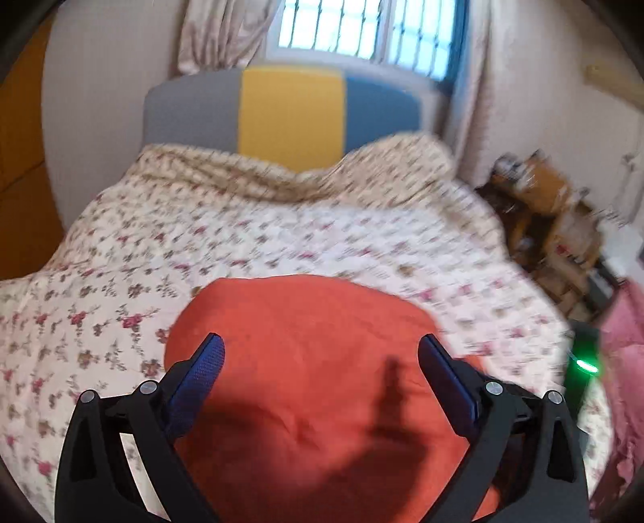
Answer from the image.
In this image, the depth of the surface at x=509, y=217 is roughly 1.186 m.
The surface at x=468, y=406 appears at a camera distance of 0.062 m.
Of the surface at x=142, y=327 and the surface at x=442, y=156, the more remote from the camera is the surface at x=442, y=156.
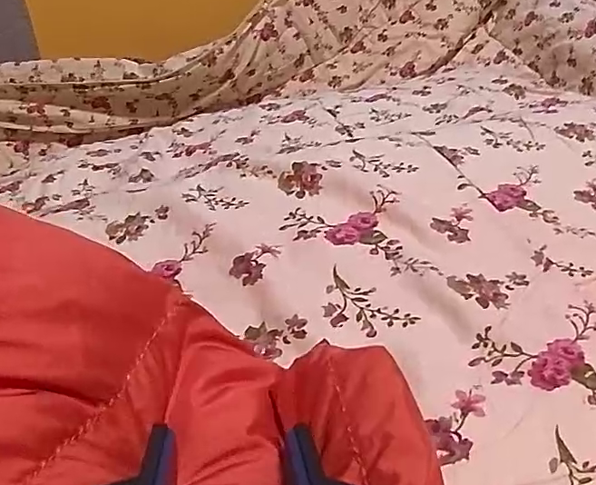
In this image, the depth of the surface at x=411, y=202 is roughly 0.289 m.
The surface at x=480, y=25 appears at a camera distance of 0.847 m.
Of the surface at x=122, y=24 and the surface at x=172, y=146, the more remote from the camera is the surface at x=122, y=24.
